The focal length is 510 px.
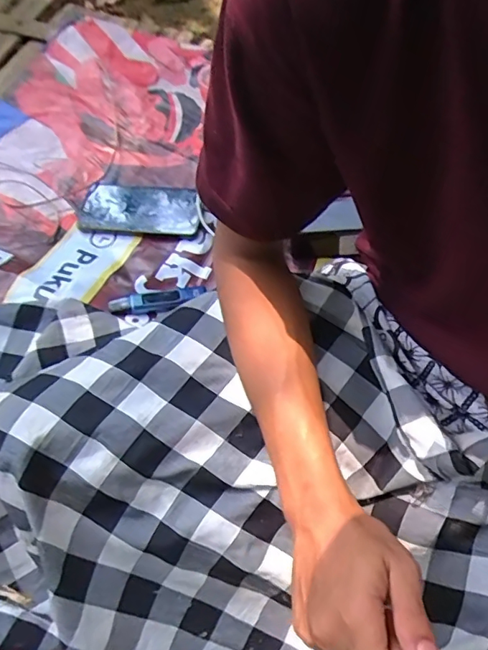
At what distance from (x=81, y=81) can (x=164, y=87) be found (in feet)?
0.44

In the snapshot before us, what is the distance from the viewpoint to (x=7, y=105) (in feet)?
2.76

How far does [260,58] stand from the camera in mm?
259

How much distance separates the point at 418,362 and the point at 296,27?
11.34 inches

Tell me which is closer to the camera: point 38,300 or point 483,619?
point 483,619

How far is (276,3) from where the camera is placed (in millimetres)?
230

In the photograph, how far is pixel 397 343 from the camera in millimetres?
441

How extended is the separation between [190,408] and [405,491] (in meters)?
0.19

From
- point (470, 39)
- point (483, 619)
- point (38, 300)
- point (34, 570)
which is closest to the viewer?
point (470, 39)

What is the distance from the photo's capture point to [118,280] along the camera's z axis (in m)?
0.65

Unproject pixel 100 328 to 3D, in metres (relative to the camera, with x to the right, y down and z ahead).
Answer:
(-0.165, 0.005, 0.584)

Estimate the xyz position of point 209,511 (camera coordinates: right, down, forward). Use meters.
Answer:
(-0.028, 0.150, 0.409)

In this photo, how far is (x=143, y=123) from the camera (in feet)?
2.62

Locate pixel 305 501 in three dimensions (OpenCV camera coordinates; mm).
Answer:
(43, 125, 359)

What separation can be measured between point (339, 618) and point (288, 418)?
135 millimetres

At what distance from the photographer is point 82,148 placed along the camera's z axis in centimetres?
77.5

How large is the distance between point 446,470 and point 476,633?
12.3cm

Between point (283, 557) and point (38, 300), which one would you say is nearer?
point (283, 557)

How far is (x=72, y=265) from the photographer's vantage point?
65.3 cm

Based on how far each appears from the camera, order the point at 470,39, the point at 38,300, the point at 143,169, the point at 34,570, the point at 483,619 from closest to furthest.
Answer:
the point at 470,39, the point at 483,619, the point at 34,570, the point at 38,300, the point at 143,169

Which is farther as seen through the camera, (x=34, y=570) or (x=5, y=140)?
(x=5, y=140)

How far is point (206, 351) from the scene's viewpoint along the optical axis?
449 mm

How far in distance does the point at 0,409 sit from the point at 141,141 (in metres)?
0.51
